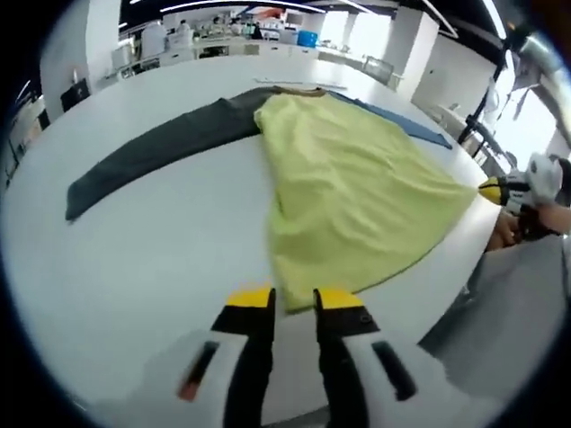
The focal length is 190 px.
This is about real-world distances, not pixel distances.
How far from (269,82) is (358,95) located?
0.270 m

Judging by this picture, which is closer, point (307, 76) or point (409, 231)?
point (409, 231)

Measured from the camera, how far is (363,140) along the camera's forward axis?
0.278m

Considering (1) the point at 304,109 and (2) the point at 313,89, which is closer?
(1) the point at 304,109

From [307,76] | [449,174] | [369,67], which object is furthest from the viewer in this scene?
[369,67]

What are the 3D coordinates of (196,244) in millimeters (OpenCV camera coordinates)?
(-75, 26, 147)

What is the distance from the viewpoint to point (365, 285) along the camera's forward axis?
14.3cm

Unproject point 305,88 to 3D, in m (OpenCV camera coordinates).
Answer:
(0.049, -0.327, 0.415)

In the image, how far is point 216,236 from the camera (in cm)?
15.3

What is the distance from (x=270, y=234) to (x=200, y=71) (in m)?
0.668

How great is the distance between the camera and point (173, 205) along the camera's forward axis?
16.4 centimetres

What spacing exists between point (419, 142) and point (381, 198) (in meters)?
0.296

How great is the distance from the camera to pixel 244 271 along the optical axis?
0.460ft

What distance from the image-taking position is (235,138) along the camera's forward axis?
0.237 meters

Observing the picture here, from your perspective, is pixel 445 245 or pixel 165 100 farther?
pixel 165 100

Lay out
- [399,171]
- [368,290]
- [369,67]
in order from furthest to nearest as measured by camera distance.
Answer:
1. [369,67]
2. [399,171]
3. [368,290]

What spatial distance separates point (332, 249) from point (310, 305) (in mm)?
53

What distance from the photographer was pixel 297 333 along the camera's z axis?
0.386ft

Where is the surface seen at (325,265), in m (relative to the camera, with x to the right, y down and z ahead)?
(0.033, 0.043, 0.150)

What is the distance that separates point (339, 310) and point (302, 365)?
0.060 m

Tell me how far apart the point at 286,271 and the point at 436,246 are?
18.9 cm

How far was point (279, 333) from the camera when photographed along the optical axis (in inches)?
4.58

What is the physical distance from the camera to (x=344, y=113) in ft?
1.099
